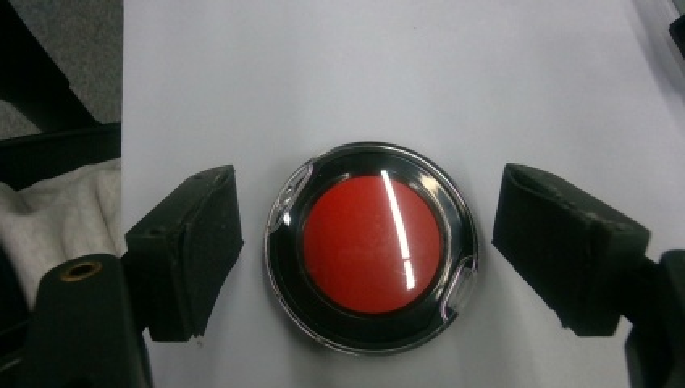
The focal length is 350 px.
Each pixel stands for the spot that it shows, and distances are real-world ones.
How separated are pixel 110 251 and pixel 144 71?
5.30 inches

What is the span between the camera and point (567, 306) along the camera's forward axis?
0.069 m

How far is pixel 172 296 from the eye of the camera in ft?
0.208

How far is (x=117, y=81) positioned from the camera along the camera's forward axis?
83.7cm

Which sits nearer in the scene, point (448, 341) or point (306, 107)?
point (448, 341)

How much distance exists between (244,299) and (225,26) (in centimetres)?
9.9

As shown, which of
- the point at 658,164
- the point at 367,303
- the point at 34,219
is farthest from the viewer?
the point at 34,219

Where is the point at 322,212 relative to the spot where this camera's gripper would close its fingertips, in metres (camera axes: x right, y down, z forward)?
(-0.015, -0.001, -0.009)

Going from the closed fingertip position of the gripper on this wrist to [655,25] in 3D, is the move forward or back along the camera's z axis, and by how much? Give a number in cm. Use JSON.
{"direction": "forward", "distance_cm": 2.1}

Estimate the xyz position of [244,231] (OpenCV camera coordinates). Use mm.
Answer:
(-30, 12, 109)

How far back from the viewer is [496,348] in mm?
100

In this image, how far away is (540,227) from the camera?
76mm

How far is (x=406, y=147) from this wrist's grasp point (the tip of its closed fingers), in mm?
26

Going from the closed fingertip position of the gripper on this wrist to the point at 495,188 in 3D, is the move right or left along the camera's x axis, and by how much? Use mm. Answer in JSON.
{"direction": "right", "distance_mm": 41}

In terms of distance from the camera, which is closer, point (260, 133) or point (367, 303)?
point (367, 303)

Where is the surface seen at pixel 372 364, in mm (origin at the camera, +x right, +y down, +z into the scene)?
(9, 48, 98)

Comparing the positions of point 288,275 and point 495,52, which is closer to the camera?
point 288,275

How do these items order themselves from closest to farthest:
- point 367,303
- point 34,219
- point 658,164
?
point 367,303
point 658,164
point 34,219

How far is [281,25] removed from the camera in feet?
0.432

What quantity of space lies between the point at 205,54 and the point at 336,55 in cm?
4.8

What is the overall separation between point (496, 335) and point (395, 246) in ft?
0.128

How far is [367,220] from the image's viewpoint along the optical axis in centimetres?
10.3

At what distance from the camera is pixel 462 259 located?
9.9 centimetres

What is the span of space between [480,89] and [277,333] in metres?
0.105

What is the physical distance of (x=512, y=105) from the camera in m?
0.122

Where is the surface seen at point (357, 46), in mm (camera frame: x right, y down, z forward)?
(6, -54, 129)
